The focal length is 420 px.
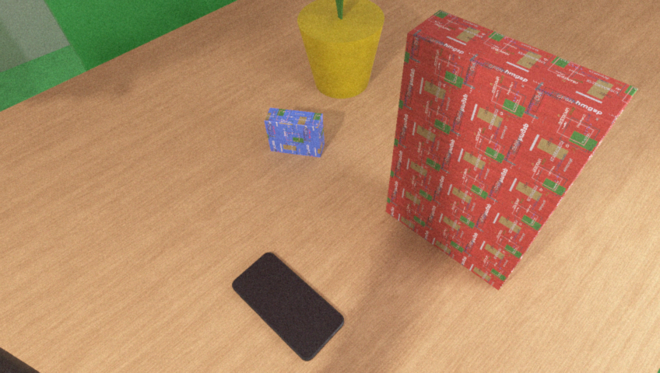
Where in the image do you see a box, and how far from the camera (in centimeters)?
[295,132], 66.1 centimeters

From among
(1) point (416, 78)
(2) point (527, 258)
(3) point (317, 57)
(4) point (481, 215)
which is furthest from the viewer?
(3) point (317, 57)

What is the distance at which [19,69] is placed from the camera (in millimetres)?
2096

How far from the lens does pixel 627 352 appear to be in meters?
0.491

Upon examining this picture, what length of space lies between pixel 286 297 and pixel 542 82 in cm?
38.1

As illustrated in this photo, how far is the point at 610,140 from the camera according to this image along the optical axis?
0.697 meters

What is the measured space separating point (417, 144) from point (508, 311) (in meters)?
0.246

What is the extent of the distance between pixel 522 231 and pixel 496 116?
14.1cm

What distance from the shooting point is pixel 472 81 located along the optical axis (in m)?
0.371

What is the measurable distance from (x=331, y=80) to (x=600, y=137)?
49.9 cm

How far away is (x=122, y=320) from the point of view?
53.7 cm

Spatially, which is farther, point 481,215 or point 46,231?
point 46,231

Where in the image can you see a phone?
(289, 305)

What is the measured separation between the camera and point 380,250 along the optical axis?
58.5 centimetres

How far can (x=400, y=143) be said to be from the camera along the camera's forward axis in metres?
0.499

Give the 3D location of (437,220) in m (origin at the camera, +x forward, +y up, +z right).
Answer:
(0.543, -0.044, 0.140)

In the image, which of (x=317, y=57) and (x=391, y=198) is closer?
(x=391, y=198)

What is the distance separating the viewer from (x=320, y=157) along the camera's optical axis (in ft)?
2.283

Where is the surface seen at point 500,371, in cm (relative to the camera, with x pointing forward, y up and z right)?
(48.3, -21.5, 19.7)
